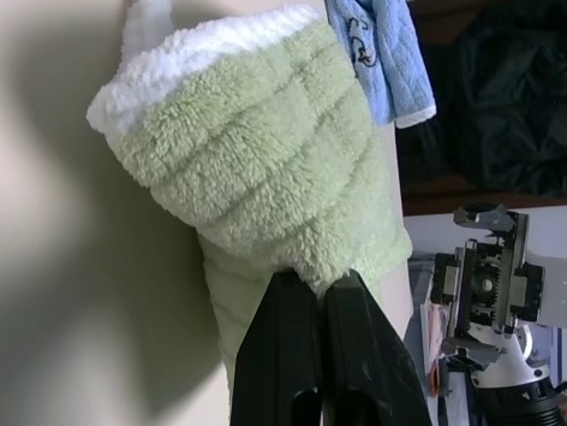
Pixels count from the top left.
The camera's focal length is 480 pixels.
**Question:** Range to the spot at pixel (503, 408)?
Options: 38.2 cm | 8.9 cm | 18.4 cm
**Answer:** 38.2 cm

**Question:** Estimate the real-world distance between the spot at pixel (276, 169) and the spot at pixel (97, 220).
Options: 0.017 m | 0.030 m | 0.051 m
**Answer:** 0.051 m

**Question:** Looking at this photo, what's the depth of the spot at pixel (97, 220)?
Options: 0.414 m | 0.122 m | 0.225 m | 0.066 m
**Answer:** 0.122 m

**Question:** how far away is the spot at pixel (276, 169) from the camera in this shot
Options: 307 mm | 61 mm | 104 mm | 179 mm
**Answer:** 104 mm

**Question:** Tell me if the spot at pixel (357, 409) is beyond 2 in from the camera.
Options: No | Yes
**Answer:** Yes

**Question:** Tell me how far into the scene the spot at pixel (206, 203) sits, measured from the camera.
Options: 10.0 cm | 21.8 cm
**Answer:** 10.0 cm

